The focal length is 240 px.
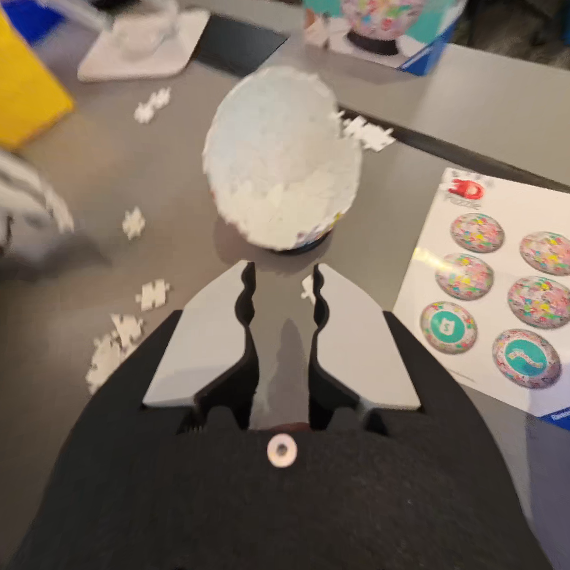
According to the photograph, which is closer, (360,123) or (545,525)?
(545,525)

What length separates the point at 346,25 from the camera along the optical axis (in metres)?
0.319

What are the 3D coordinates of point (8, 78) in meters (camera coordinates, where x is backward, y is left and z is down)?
(-0.342, 0.395, -0.295)

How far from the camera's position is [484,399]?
0.187 meters

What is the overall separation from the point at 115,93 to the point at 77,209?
23.1 centimetres

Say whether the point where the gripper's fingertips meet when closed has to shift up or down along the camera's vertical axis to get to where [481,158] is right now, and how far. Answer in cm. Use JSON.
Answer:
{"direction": "up", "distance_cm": 12.6}

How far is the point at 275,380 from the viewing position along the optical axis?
0.217 metres

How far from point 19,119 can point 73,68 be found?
0.165 m

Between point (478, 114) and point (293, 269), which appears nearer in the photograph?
point (293, 269)

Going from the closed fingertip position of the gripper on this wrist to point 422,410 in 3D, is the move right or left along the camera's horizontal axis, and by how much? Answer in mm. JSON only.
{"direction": "right", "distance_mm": 35}

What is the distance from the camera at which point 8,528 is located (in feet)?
0.693

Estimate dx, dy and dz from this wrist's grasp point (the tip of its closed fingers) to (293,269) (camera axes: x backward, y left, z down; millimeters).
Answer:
(-108, -9, -6)

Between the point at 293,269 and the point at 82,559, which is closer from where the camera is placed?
the point at 82,559

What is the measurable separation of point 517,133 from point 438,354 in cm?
26.3

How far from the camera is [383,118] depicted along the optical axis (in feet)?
0.977

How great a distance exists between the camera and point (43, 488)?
21.8cm

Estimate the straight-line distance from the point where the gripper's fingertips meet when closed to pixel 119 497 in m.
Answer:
0.115

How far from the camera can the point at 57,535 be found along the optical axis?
0.041m

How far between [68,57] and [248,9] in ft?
1.193

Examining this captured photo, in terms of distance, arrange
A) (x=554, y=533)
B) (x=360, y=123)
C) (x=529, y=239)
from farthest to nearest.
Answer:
1. (x=360, y=123)
2. (x=529, y=239)
3. (x=554, y=533)

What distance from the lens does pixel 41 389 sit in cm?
25.0

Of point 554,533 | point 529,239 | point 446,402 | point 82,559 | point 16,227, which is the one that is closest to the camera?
point 82,559

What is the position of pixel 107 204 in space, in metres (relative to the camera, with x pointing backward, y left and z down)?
(-0.324, 0.240, -0.109)

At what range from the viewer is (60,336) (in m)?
0.268

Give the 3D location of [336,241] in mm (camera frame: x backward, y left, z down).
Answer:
(-253, -54, -46)

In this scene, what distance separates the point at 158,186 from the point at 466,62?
0.430 meters

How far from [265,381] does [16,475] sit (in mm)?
252
